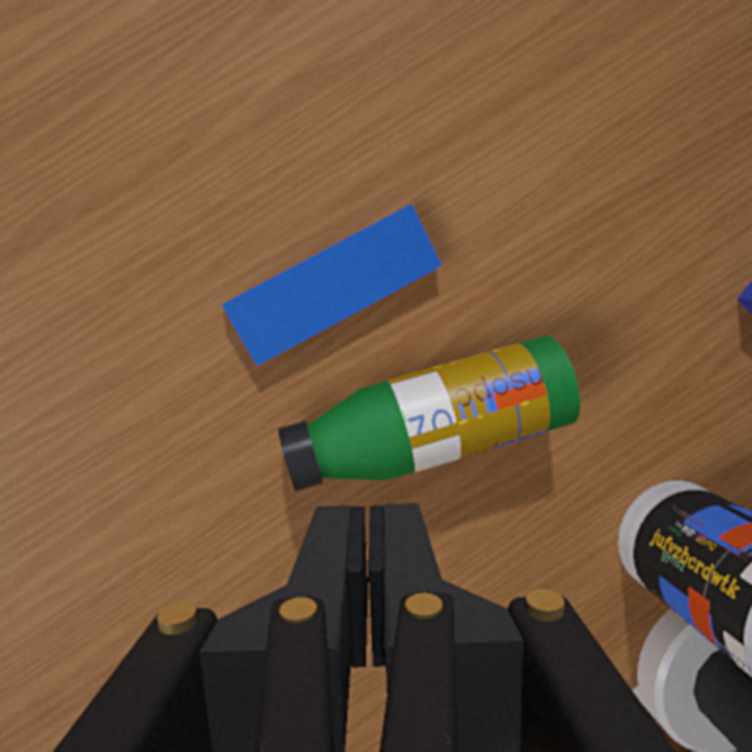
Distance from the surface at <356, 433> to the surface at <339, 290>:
6.7 cm
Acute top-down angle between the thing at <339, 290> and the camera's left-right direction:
28°
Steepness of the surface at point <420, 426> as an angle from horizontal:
8°
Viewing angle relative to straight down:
12°
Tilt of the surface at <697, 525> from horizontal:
90°
